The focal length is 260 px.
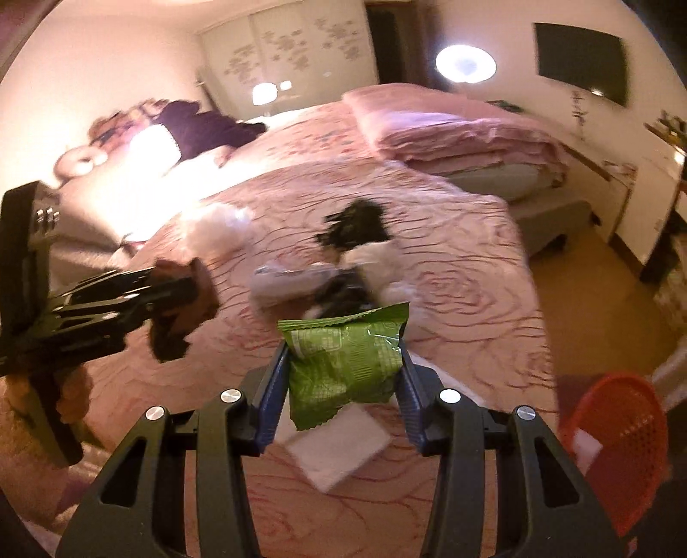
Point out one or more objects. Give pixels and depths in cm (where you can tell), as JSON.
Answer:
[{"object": "white paper sheet", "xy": [339, 447], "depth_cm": 15.4}, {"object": "green snack packet", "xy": [344, 356], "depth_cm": 10.5}, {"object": "orange mesh basket", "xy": [618, 442]}]

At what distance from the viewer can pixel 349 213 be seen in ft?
0.859

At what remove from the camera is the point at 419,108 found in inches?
35.22

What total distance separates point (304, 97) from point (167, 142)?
3.041 metres

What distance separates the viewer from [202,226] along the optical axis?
0.282 m

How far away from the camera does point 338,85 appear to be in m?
2.908

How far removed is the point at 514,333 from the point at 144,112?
2.299 m

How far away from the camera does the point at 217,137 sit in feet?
4.318

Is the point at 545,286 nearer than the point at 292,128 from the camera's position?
Yes

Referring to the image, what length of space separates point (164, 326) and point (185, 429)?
12.4 centimetres

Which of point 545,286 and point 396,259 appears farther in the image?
point 545,286

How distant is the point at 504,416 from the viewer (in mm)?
68

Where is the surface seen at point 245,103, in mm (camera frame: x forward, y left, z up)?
(2913, 1346, 2521)

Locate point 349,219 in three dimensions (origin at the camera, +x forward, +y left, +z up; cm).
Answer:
(25.8, -0.8, 6.3)

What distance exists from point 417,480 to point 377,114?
1.083m

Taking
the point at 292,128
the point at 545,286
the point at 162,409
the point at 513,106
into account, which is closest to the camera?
the point at 162,409

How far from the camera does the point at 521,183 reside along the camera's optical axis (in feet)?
2.593

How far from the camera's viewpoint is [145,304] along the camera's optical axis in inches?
4.96
